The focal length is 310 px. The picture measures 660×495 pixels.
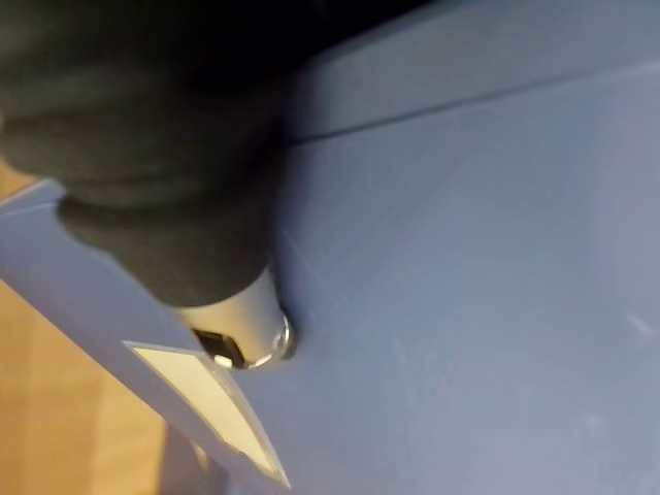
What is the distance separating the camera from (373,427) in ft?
0.373

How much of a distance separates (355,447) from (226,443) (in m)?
0.122

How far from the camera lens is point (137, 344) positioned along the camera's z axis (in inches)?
6.65

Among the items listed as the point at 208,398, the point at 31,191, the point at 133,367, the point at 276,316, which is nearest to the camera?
the point at 276,316

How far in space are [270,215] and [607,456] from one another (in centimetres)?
10.2

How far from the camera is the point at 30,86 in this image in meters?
0.045

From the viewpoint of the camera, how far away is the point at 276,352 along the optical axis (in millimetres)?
99

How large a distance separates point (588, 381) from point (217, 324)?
0.085 meters

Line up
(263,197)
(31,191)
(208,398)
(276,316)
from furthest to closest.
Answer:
(208,398) → (31,191) → (276,316) → (263,197)

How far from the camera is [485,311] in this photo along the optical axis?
6.5cm

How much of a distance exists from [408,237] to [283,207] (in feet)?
0.092

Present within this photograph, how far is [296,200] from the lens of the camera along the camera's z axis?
0.068 m

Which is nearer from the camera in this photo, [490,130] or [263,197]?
[490,130]

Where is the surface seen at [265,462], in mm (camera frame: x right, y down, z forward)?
(-34, 129, 198)

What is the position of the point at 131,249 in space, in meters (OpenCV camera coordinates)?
(-0.038, -0.002, 0.064)

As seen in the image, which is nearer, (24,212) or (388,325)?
(388,325)

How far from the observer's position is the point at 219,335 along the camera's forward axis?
86 millimetres

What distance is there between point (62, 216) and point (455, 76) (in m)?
0.077

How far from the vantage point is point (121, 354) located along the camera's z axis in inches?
7.42

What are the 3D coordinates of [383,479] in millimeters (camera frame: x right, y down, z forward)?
(28, 99, 140)

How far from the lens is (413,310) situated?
0.072 meters

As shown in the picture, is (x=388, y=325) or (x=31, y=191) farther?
(x=31, y=191)

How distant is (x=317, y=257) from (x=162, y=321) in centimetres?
9.4
